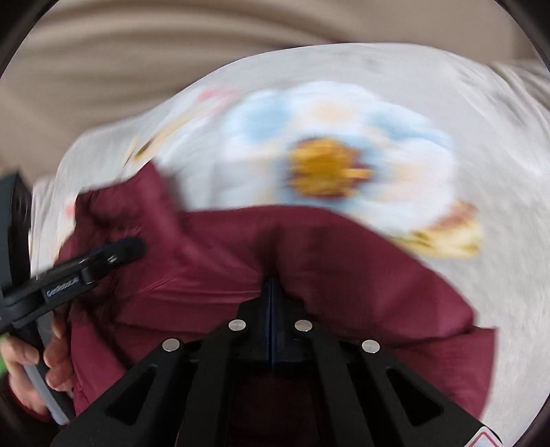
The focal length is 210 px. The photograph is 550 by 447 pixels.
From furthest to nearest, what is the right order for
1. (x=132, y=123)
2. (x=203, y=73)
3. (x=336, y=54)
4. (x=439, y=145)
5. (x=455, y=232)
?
(x=132, y=123)
(x=203, y=73)
(x=336, y=54)
(x=439, y=145)
(x=455, y=232)

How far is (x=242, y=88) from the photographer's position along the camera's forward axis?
191 mm

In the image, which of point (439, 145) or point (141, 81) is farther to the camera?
point (141, 81)

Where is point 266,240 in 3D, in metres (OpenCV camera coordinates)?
(-0.005, 0.004, 0.118)

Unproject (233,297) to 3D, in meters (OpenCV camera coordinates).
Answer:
(-0.025, 0.038, 0.120)

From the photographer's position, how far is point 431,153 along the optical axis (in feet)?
0.375

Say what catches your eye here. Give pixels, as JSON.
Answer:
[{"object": "jacket", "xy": [344, 268]}]

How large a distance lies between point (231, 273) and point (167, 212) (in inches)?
2.60

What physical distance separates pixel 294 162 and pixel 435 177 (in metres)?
0.097

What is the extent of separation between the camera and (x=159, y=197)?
142 mm

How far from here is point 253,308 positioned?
91mm

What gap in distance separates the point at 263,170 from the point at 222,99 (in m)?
0.124

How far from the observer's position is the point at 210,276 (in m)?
0.124

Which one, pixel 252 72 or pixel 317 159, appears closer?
pixel 317 159

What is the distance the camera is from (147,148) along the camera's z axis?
20.9 cm

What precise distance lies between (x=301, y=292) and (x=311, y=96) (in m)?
0.156

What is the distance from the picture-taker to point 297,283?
10.8 cm

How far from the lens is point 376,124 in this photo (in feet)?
0.432
